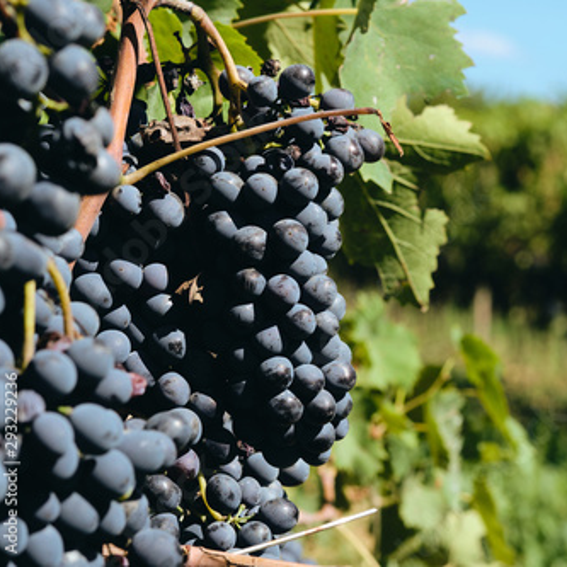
- What distance is the point at (244, 429) from the camera at?
- 0.399 m.
- Which lies at a shorter distance from the camera: the single grape seen at (96, 428) or the grape stem seen at (247, 135)?
- The single grape.
- How long would a straight line from the grape stem seen at (247, 135) to the single grape seen at (96, 428) be?
- 0.105 m.
- How far into the scene is the point at (247, 348), counting from the camera?
- 0.394 m.
- what's the real distance the point at (327, 53) to the point at (96, 431)
- 0.275 m.
- Where along the depth axis is the point at (327, 53), counting from the camera?
- 0.553 m.
- Give the depth of the point at (96, 431) relative to the camera.
- 0.325 m.
